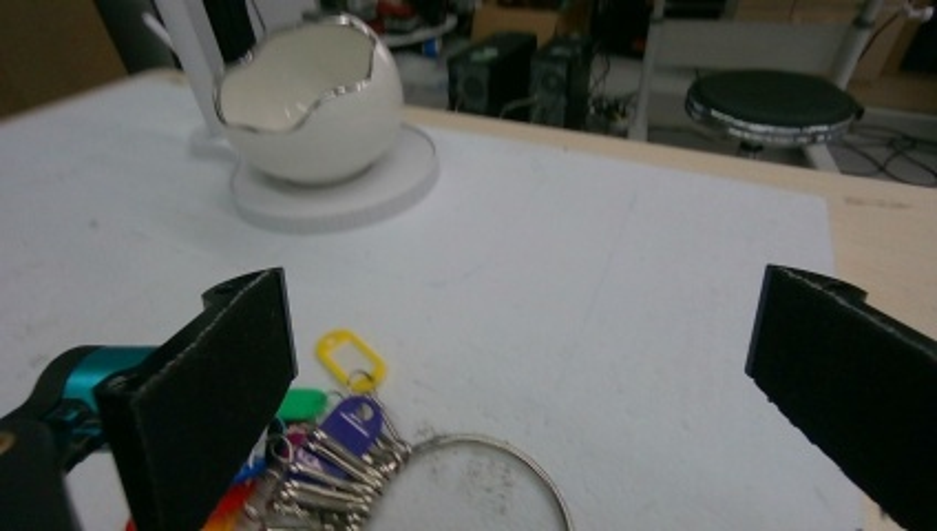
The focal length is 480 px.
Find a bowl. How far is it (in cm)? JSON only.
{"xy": [330, 74], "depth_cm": 38.5}
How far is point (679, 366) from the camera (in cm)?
23.2
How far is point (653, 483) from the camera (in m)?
0.193
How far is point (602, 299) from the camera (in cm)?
26.9
